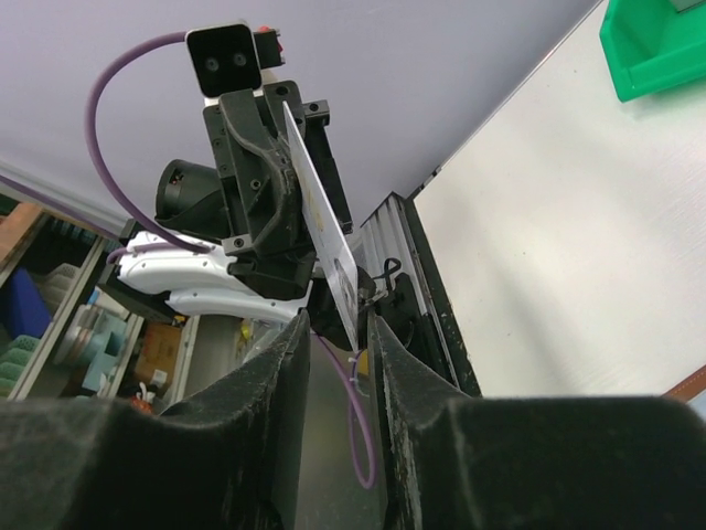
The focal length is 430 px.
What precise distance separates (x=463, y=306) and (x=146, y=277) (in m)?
0.363

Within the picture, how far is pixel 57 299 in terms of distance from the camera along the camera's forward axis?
222.0 centimetres

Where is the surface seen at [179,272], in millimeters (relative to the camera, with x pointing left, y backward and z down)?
(188, -458, 5)

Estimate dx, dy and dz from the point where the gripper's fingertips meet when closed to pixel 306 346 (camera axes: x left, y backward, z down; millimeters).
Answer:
(9, 16, 5)

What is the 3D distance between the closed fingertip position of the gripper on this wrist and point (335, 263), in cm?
2.1

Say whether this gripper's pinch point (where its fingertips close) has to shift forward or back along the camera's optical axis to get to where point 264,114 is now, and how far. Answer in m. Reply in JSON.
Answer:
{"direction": "forward", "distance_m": 0.105}

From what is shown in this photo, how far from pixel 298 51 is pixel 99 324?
6.941 feet

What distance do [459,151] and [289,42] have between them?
0.287 m

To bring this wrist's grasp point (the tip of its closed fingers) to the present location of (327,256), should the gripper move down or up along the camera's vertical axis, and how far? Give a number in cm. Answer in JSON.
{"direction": "up", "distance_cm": 2.4}

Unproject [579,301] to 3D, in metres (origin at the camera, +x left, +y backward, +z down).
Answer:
(-0.202, -0.389, 0.031)

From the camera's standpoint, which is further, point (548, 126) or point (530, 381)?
point (548, 126)

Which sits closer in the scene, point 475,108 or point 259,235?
point 259,235

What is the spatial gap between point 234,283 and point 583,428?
0.447 m

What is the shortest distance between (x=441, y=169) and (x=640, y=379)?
46.2 centimetres

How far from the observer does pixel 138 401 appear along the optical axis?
6.616ft

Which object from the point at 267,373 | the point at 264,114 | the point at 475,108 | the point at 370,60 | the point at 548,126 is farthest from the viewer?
the point at 475,108

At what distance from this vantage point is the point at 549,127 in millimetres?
515

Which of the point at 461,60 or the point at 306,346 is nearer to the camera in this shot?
the point at 306,346

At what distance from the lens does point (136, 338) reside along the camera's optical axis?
226.1 centimetres

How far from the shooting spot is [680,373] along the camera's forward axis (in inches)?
11.93

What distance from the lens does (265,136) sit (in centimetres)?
23.3

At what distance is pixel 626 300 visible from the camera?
356 millimetres

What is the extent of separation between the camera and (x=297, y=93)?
0.263 metres

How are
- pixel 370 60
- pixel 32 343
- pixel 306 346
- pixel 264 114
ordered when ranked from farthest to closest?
pixel 32 343 → pixel 370 60 → pixel 264 114 → pixel 306 346

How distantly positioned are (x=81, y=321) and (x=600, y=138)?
240.8 cm

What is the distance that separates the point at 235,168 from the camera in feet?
0.833

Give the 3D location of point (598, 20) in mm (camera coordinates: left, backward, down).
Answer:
(-295, -521, -300)
